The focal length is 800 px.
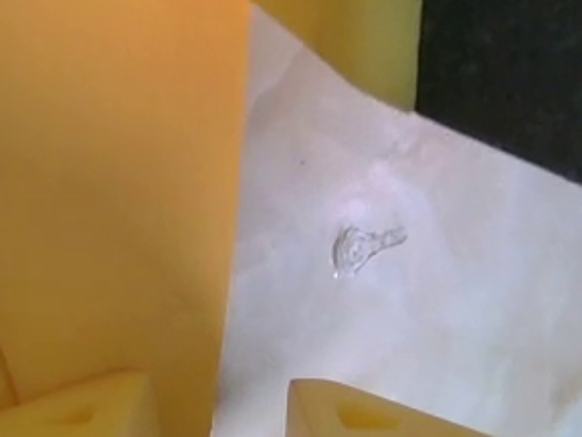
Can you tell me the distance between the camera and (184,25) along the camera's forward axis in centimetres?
8.4

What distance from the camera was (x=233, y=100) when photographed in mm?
91

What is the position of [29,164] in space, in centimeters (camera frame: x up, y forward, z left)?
(0.5, 7.7, 2.6)

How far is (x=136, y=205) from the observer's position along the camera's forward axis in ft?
0.281

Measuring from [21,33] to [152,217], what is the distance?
0.083ft

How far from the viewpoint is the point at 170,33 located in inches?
3.28

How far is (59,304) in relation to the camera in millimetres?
83

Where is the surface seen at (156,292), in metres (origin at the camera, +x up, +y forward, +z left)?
(-0.008, 0.091, 0.015)

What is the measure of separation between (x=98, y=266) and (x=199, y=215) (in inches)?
0.52

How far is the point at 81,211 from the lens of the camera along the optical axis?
0.268 ft

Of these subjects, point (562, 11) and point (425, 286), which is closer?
point (562, 11)

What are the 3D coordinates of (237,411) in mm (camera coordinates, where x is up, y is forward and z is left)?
(-25, 106, 7)

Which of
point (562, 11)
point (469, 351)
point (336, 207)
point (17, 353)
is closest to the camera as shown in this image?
point (562, 11)

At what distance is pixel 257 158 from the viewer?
3.92 inches

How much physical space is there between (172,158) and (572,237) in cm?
8.7

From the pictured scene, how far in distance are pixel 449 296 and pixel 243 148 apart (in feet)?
0.156

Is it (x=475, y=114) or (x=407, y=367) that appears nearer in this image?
(x=475, y=114)

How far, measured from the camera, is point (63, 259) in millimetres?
82

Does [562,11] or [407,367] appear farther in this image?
[407,367]

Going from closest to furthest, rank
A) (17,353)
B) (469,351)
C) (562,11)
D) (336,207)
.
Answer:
(562,11), (17,353), (336,207), (469,351)

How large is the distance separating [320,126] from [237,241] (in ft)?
0.062

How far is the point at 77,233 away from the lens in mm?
82
